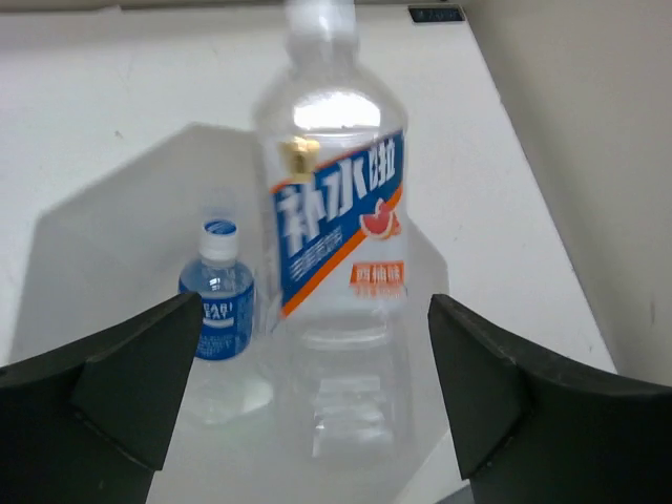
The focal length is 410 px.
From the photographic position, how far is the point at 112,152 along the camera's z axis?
475 millimetres

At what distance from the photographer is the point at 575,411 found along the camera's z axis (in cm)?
5.9

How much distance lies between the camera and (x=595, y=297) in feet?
2.184

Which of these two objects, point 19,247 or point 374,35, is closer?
point 19,247

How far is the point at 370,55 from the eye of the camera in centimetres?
63.0

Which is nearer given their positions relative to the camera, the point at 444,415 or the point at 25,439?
the point at 25,439

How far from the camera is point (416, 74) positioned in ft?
2.133

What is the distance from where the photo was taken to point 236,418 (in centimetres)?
44.6

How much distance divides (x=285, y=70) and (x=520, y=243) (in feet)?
1.424

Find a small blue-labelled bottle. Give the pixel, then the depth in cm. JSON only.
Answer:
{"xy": [217, 305], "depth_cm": 31.9}

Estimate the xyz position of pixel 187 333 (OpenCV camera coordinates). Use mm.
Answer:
(-47, 26, 138)

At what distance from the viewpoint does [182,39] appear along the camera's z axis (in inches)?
21.21

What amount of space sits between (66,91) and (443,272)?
0.523 m

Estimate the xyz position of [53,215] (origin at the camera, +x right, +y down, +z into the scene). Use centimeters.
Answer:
(-29.6, -4.3, 43.9)

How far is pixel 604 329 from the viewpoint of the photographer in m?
0.661

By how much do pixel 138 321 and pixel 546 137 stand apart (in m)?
0.741

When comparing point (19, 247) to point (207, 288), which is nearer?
point (207, 288)

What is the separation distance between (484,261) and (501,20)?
427 millimetres
